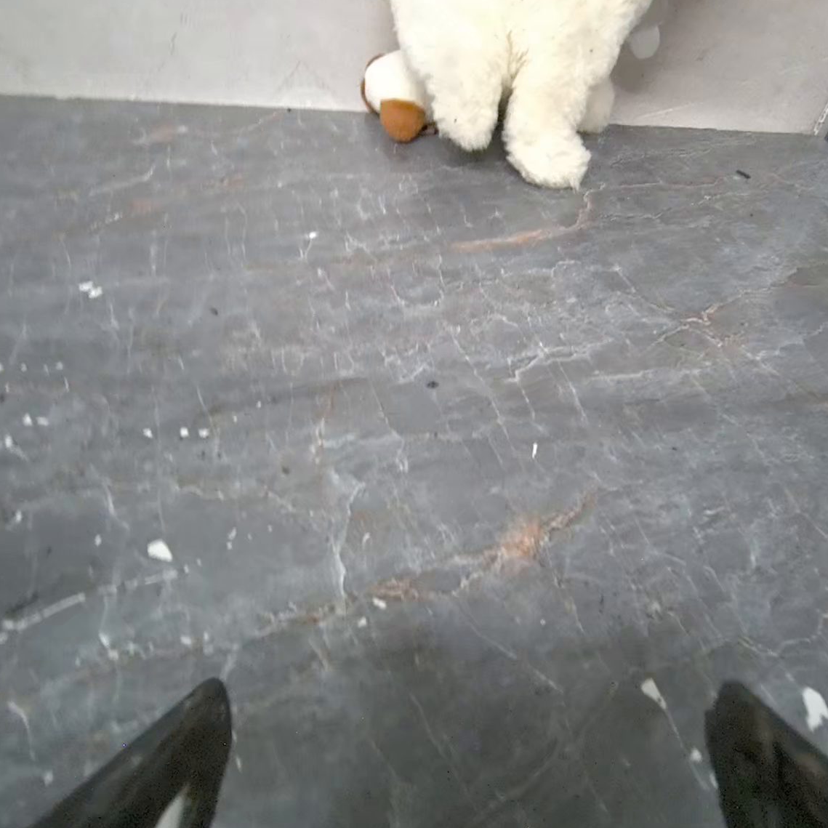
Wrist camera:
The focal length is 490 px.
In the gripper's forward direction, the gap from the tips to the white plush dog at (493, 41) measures 25.7 cm.
